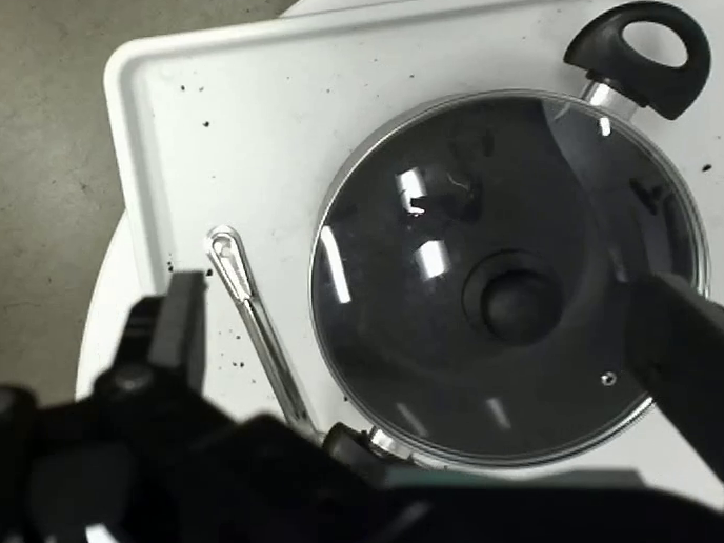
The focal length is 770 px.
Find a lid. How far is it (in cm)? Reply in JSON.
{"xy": [500, 169], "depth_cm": 52.4}
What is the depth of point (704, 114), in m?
0.578
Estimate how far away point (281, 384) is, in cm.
65.3
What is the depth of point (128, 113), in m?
0.607
